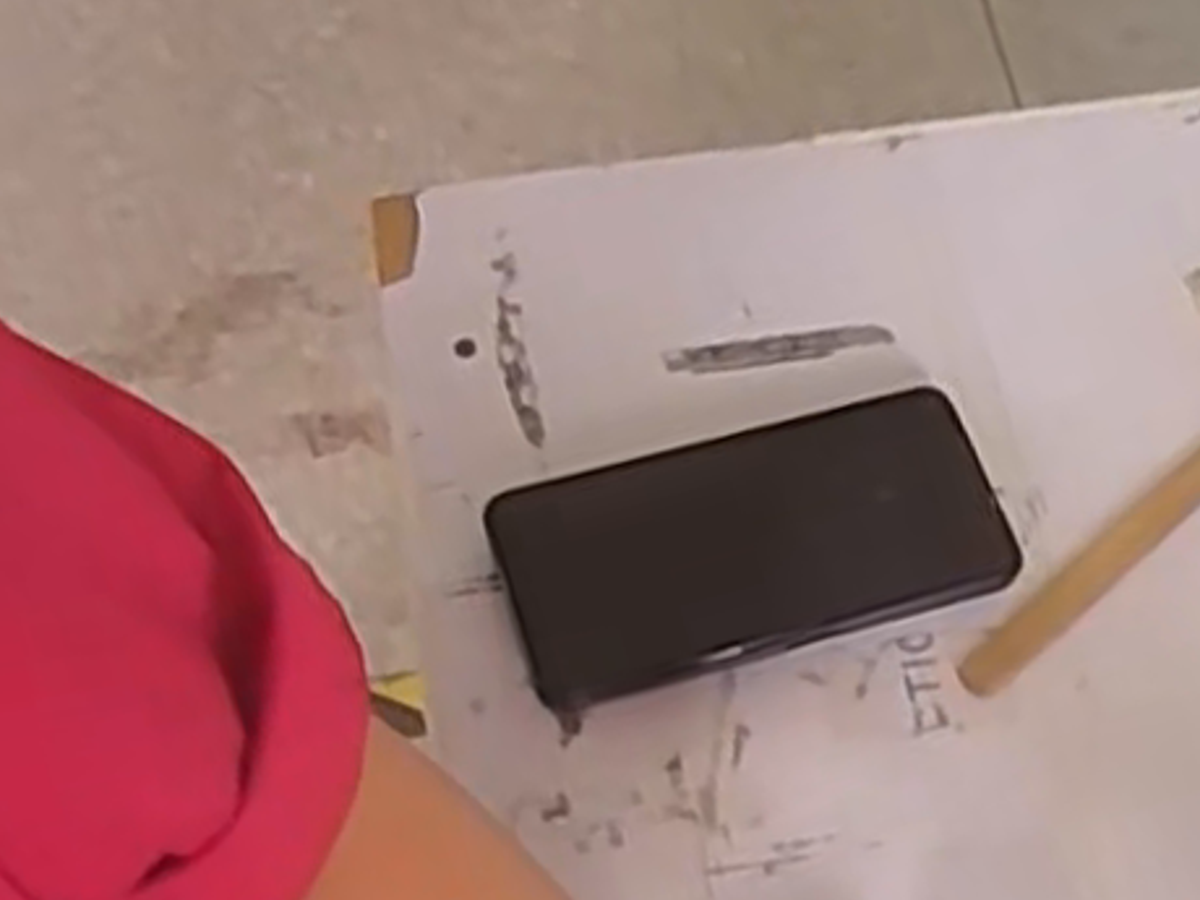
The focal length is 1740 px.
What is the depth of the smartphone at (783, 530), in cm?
57.2
